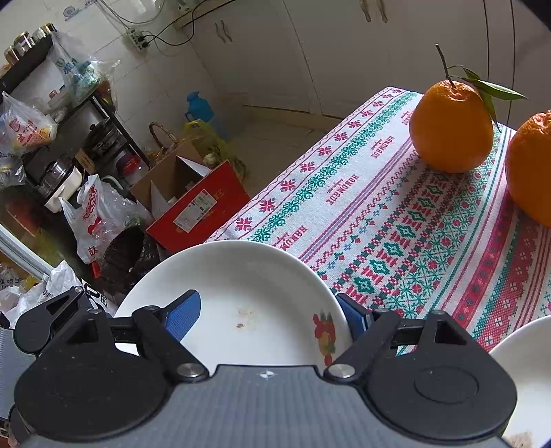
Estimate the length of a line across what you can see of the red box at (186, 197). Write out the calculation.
True size ≈ 30.0 cm
Edges: (147, 232), (227, 161)
Apparent size = √((227 - 147)² + (232 - 161)²) = 107 px
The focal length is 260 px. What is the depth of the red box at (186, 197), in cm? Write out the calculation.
Distance = focal length · true size / apparent size = 260 · 30.0 / 107 = 72.9 cm
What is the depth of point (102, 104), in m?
0.904
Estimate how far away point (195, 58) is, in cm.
132.7
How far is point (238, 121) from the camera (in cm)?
155.9
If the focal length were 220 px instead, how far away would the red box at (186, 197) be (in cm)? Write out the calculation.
Distance = focal length · true size / apparent size = 220 · 30.0 / 107 = 61.7 cm
